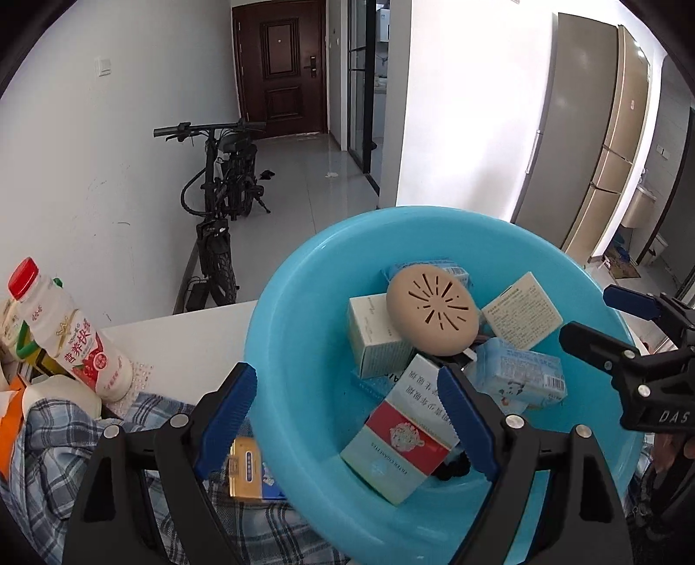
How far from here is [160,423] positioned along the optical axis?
19.2 centimetres

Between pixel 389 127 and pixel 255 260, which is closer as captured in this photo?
pixel 389 127

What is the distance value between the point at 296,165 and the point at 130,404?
2.751 m

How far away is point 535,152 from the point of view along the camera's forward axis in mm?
1223

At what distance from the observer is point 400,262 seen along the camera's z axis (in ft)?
0.842

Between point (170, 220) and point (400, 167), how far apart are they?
1284mm

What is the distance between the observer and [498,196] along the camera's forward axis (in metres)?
1.524

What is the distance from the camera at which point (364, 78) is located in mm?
1660

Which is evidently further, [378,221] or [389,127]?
[389,127]

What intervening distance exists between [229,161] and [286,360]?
1.563m

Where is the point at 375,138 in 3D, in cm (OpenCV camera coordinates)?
(28.9, -158.2, 238.4)

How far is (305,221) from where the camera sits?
1.773 meters

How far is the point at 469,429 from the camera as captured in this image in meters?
0.076

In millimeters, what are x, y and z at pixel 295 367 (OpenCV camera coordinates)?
(-31, 44, 154)

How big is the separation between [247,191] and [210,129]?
2.106 feet

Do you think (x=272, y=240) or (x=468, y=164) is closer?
(x=468, y=164)

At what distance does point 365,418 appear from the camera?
218 millimetres
